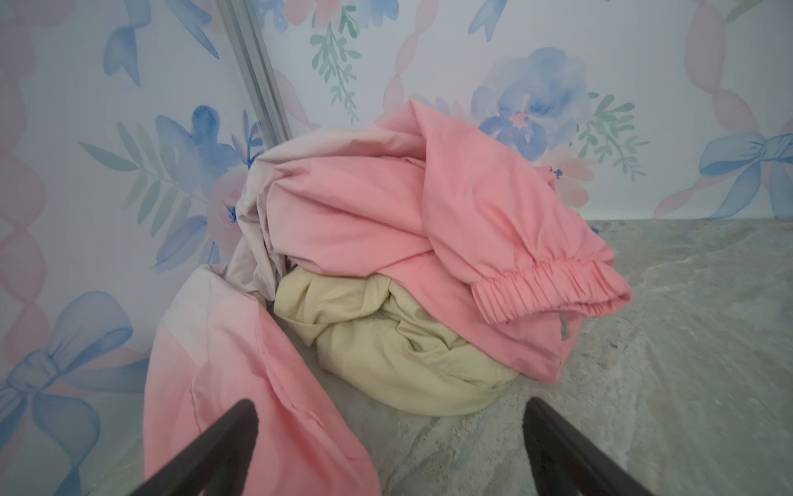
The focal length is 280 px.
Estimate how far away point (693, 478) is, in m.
0.173
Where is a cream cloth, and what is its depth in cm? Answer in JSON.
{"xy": [408, 356], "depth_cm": 22.5}
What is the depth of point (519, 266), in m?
0.186
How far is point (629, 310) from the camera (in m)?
0.277
